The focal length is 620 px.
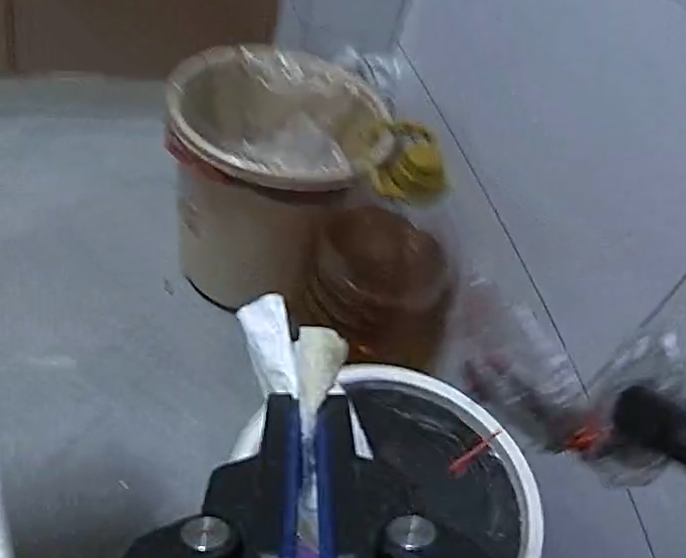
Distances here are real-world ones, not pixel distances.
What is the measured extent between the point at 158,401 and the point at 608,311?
20.52 inches

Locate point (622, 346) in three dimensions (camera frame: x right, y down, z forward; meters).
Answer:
(0.224, 0.055, 0.457)

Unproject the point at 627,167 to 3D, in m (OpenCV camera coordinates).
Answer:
(0.226, -0.086, 0.448)

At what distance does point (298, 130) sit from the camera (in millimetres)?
761

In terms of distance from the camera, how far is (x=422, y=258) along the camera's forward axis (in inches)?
26.86

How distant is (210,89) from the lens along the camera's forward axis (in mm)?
749

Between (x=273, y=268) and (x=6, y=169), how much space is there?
520 millimetres

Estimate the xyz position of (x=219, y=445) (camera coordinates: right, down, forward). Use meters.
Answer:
(-0.145, 0.199, 0.707)

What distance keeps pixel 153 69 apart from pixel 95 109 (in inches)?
5.20

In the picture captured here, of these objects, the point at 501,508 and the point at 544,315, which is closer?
the point at 501,508

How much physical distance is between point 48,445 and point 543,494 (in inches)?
21.33

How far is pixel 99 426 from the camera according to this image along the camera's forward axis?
677 millimetres

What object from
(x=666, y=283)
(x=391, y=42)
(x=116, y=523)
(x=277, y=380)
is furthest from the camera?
(x=391, y=42)

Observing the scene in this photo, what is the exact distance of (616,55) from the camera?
447mm

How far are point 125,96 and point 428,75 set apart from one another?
0.564 meters

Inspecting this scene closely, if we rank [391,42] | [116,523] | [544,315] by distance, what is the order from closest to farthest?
[544,315]
[116,523]
[391,42]

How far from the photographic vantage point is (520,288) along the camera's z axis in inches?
23.50

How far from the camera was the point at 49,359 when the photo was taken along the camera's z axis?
0.713 m

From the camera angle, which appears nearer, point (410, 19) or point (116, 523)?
point (116, 523)

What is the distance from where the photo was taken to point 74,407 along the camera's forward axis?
68.4 cm

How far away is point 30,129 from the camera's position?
0.975 m

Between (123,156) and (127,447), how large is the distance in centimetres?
52.9

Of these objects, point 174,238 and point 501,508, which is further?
point 174,238
